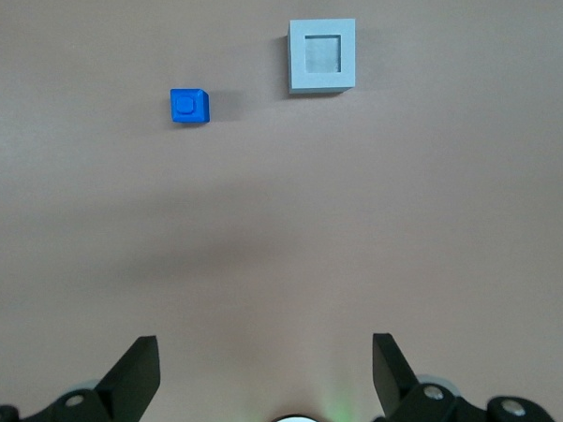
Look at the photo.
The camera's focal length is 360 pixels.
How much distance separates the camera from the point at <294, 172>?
The point at <294, 172> sits about 61.1 cm away.
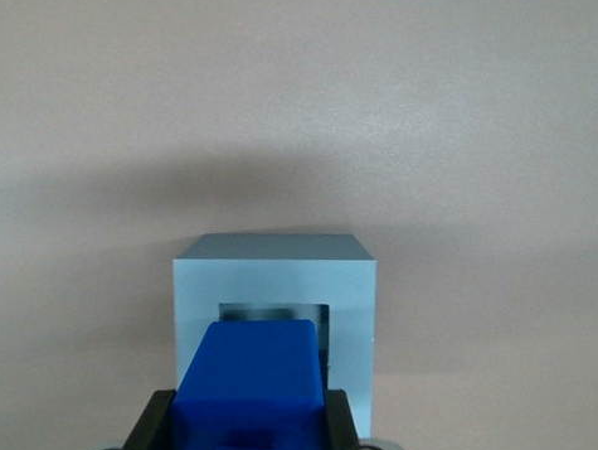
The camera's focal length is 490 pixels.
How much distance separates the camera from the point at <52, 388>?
The point at <52, 388> sits about 30.8 cm away.
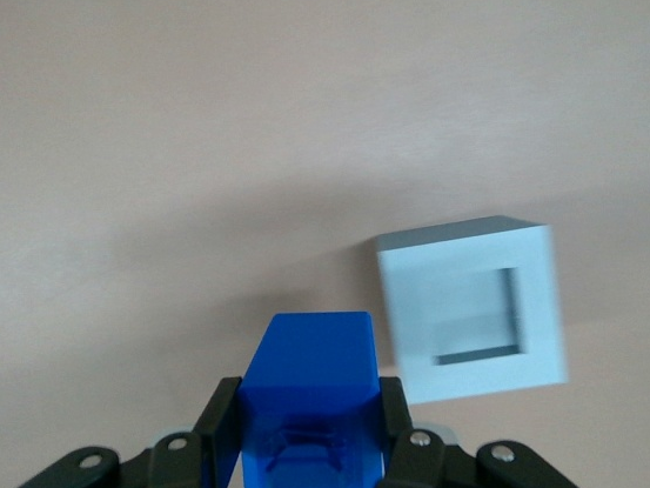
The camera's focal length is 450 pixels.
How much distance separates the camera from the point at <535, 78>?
The point at <535, 78> sits about 30.8 cm away.
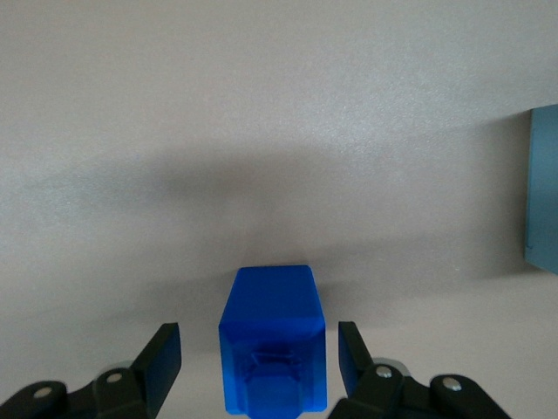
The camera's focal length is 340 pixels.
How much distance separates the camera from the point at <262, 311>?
The point at <262, 311> sits about 15.5 cm away.
